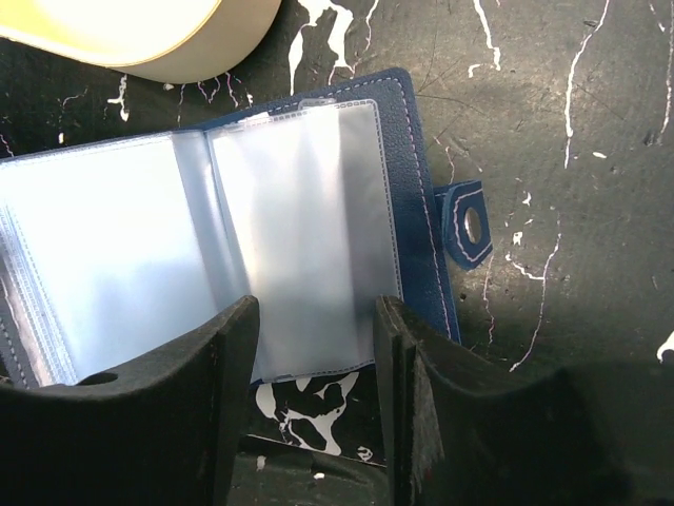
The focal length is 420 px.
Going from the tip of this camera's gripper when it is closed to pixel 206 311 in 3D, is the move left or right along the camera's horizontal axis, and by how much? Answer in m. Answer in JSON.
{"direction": "left", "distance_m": 0.039}

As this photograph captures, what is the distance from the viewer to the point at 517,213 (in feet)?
0.466

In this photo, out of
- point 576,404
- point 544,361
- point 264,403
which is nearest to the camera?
point 576,404

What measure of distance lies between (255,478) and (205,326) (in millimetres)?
112

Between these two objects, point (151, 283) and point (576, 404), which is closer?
point (576, 404)

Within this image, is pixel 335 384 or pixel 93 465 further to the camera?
pixel 335 384

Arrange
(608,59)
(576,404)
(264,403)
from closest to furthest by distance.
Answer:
(576,404)
(608,59)
(264,403)

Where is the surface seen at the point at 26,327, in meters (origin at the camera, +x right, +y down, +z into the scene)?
(-0.113, 0.026, 0.149)

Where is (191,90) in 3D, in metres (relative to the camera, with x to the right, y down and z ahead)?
(-0.053, -0.061, 0.150)

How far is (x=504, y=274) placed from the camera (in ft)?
0.483

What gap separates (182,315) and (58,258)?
4.6 cm

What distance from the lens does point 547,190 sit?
0.139 meters

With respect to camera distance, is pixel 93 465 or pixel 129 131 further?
pixel 129 131

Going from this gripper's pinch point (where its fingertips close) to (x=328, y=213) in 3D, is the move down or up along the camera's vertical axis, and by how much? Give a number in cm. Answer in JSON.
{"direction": "up", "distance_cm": 3.1}

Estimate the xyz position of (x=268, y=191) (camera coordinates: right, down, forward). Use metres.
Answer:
(-0.024, -0.022, 0.141)

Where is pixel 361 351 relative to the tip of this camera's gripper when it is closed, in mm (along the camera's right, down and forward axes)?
(17, 18, 3)

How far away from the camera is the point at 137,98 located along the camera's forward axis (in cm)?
15.3

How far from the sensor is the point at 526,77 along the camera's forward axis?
0.132 metres

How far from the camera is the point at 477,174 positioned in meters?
0.141

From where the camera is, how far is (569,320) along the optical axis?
14.7 centimetres

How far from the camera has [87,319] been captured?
0.482 feet

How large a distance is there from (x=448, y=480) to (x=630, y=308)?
115mm

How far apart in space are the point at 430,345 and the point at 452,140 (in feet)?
0.251

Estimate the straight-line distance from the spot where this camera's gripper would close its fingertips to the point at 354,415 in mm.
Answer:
54

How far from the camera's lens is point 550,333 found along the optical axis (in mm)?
149

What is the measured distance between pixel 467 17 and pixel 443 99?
26mm

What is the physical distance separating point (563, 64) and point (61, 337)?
19.5 centimetres
